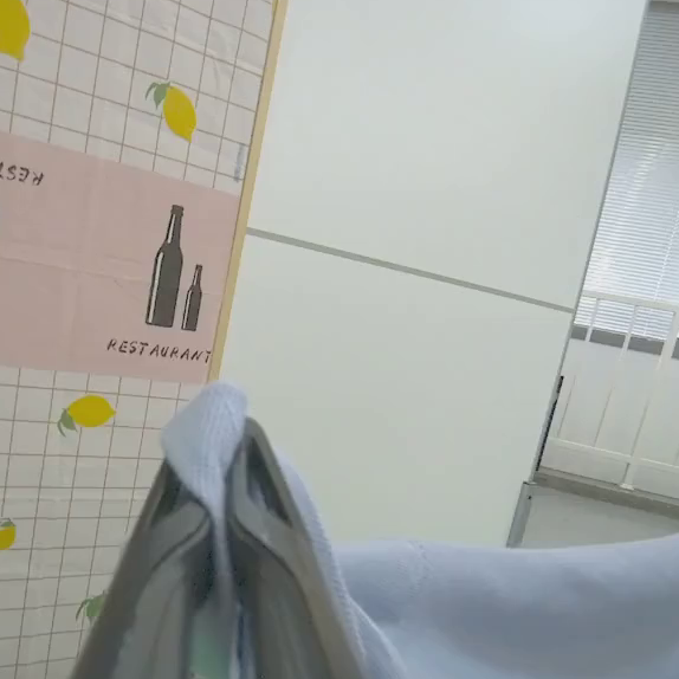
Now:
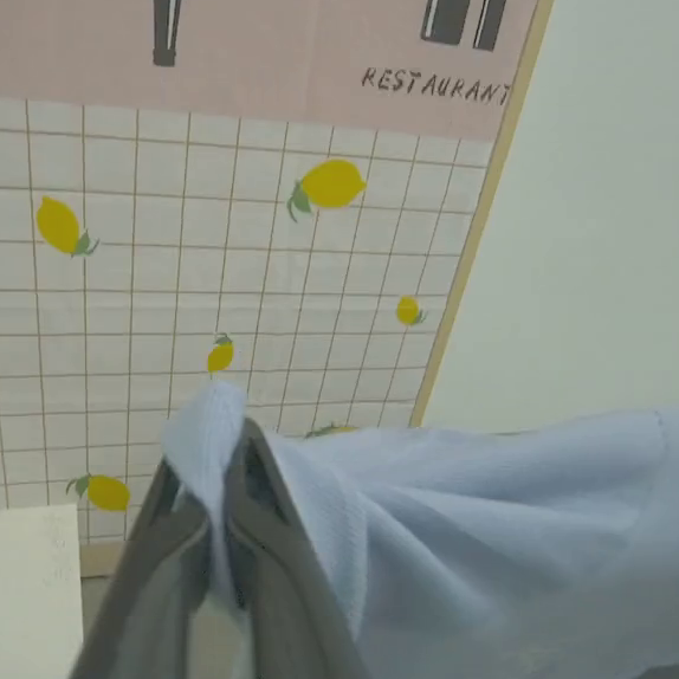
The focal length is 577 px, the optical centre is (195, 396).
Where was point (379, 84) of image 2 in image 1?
[119, 349]
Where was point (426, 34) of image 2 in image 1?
[149, 321]
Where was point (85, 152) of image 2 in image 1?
out of view
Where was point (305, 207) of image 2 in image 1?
[71, 426]
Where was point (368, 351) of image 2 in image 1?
[129, 532]
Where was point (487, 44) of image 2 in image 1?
[191, 327]
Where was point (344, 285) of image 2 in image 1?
[105, 482]
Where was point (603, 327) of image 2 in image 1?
[335, 510]
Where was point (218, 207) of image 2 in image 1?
[3, 426]
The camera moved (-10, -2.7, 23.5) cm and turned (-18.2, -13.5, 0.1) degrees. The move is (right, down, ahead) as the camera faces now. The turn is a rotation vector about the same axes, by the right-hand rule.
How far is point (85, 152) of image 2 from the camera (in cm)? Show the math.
Match in image 1: out of view, so can't triangulate
Depth ≈ 53.5 cm
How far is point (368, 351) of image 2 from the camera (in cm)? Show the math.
Match in image 1: (129, 532)
Lens distortion: small
With the camera's turn undone = (129, 532) rotated by (18.2, 13.5, -0.1) degrees = (267, 345)
Parallax in x = 267 - 368 = -101 px
Pixels from centre = 267 - 195 = 72 px
Depth = (focal length · move right - pixels from centre · move ahead) / parallax = (577 · (-10) - 72 · 23.5) / (-101) = (-5770 - 1692) / (-101) = -7462 / (-101) = 73.9 cm
